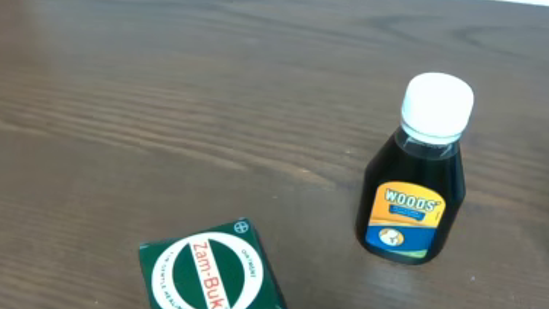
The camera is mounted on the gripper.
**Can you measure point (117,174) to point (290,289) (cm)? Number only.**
15.2

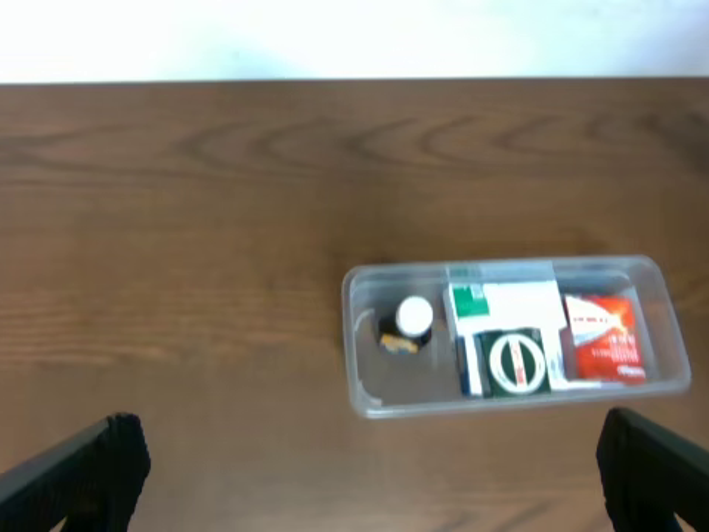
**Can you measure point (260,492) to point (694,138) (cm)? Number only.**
73.2

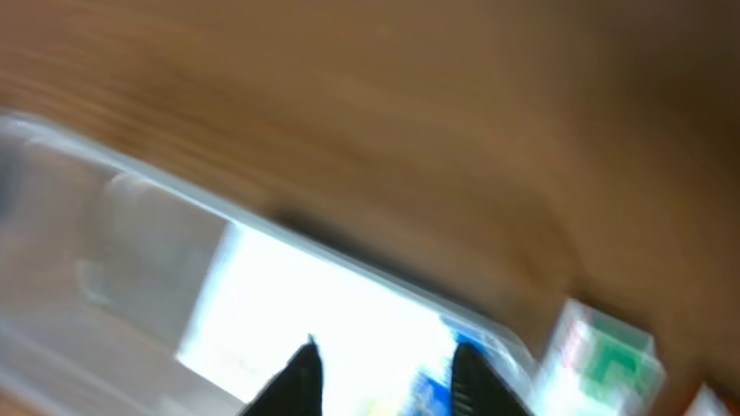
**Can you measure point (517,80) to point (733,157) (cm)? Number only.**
13.6

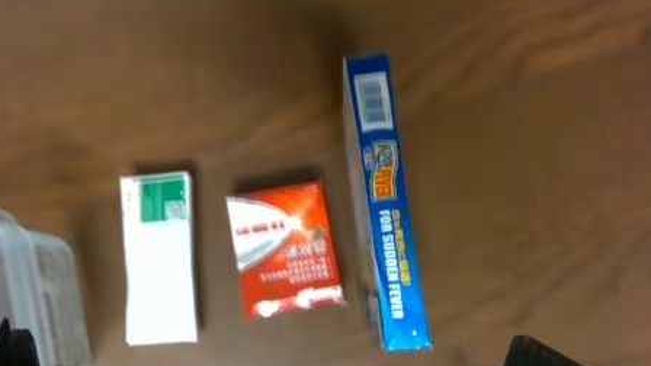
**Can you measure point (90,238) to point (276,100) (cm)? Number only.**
18.3

